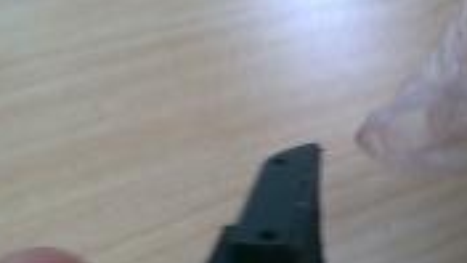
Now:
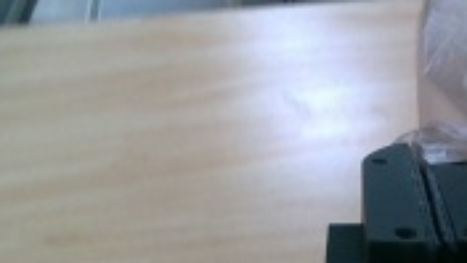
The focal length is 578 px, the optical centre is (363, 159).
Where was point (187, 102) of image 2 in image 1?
out of view
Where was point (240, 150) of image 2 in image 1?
out of view
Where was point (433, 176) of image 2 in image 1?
on the gripper
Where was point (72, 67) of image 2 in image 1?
out of view
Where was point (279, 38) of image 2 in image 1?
out of view
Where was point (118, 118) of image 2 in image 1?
out of view
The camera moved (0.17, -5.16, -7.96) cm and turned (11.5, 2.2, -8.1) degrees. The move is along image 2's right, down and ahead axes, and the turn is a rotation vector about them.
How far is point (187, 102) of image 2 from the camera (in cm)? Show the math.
Match in image 1: out of view, so can't triangulate
Estimated depth ≈ 38.7 cm
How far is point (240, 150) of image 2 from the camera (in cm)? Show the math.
Match in image 1: out of view, so can't triangulate
Estimated depth ≈ 35.0 cm
